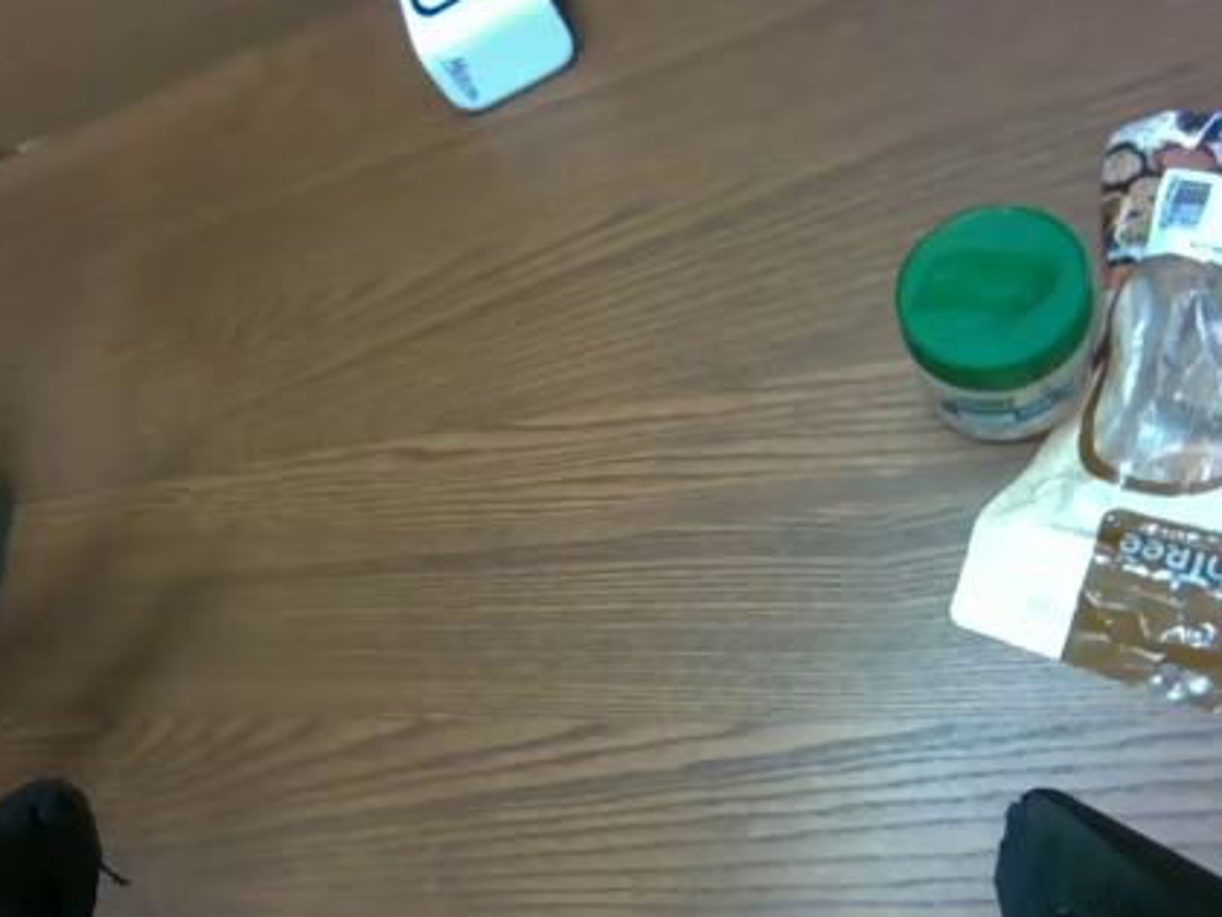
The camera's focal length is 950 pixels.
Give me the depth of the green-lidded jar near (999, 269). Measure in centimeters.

Approximately 33.8 cm

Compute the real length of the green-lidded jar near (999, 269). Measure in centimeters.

Approximately 9.0 cm

